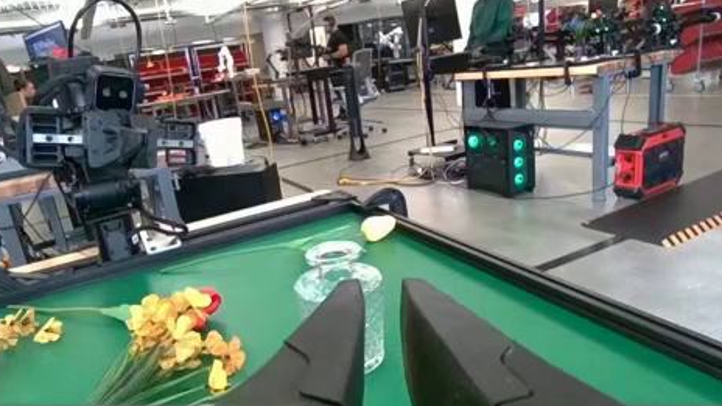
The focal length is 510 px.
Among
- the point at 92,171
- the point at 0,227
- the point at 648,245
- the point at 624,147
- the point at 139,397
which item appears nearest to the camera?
the point at 139,397

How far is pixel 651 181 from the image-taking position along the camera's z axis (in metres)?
3.331

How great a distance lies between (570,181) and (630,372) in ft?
12.017

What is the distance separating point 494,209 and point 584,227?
2.030 feet

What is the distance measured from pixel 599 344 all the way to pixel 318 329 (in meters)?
0.412

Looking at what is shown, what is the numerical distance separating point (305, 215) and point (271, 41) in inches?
189.93

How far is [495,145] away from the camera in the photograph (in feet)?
12.036

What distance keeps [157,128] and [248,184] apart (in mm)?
2372

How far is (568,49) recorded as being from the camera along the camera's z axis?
11.651 feet

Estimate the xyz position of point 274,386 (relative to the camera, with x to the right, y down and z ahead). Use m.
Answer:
(-0.011, 0.023, 0.061)

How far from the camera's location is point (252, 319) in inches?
20.98

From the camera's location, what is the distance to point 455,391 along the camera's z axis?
2.89 inches

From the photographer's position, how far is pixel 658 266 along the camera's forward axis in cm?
237.5

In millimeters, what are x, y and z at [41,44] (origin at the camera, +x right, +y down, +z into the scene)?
(-2043, -1016, 3117)

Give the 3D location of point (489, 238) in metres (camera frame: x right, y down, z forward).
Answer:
(0.728, 0.207, 2.949)

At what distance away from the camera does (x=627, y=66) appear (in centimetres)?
330.0

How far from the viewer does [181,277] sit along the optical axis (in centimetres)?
66.7

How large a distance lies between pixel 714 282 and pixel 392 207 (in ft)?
6.500

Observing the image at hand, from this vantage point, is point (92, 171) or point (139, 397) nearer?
point (139, 397)

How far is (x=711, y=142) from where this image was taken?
4.317 m

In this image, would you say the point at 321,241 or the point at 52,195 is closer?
the point at 321,241

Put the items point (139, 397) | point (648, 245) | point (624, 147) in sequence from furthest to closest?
point (624, 147) → point (648, 245) → point (139, 397)

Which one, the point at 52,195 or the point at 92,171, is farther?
the point at 52,195
